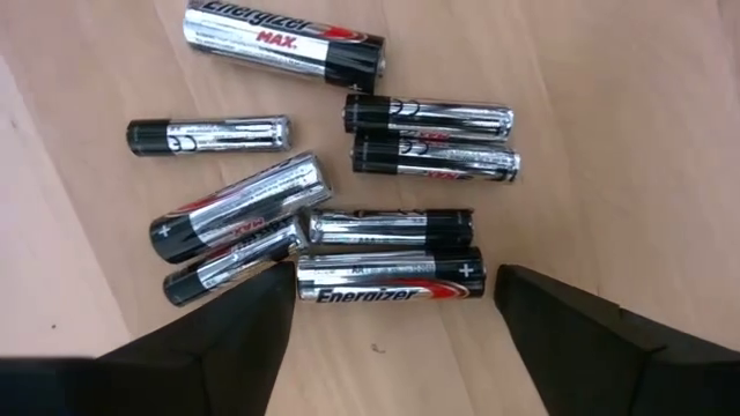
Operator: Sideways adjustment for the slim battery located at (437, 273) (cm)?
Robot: 0.7cm to the right
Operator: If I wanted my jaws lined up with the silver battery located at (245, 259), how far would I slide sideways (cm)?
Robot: 4.4cm to the left
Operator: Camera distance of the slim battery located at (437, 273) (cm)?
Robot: approx. 9.7cm
